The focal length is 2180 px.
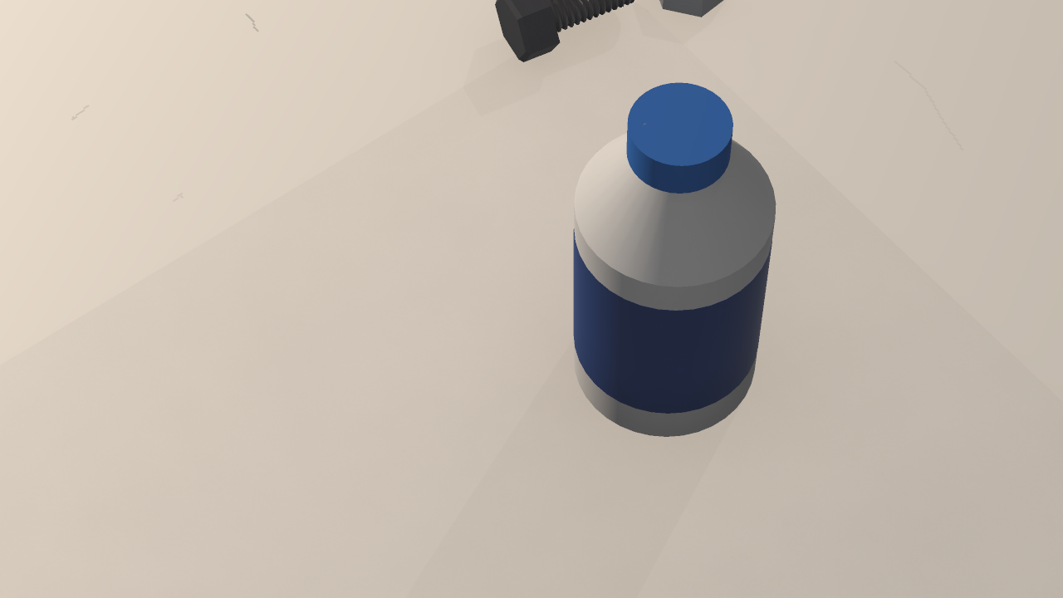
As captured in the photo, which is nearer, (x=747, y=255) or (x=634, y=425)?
(x=747, y=255)

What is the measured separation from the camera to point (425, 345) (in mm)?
727

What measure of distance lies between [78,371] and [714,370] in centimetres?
21.2

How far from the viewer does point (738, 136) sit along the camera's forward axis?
0.77 m

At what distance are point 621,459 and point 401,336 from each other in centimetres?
8.7

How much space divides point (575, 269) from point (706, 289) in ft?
0.17

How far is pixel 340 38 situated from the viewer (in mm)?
802

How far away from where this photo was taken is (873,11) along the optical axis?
0.81m

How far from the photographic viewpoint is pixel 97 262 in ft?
2.45

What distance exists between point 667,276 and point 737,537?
0.10m

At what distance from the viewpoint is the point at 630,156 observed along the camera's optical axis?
0.62 meters

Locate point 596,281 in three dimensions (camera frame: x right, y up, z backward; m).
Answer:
(0.019, 0.005, -0.651)

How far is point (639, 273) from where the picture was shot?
0.63m

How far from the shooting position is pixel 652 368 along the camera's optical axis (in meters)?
0.67

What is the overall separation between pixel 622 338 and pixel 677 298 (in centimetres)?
3.2

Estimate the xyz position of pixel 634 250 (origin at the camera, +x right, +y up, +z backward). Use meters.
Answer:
(0.030, 0.014, -0.633)

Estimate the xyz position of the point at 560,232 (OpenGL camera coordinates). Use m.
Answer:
(0.010, 0.023, -0.752)

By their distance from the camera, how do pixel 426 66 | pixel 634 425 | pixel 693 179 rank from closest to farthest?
1. pixel 693 179
2. pixel 634 425
3. pixel 426 66

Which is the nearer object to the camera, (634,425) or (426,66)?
(634,425)

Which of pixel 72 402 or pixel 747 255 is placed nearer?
pixel 747 255

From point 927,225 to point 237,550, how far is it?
26.0 centimetres

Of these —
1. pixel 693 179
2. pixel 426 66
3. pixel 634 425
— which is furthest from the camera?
pixel 426 66

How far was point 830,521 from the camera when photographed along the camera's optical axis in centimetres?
68.9
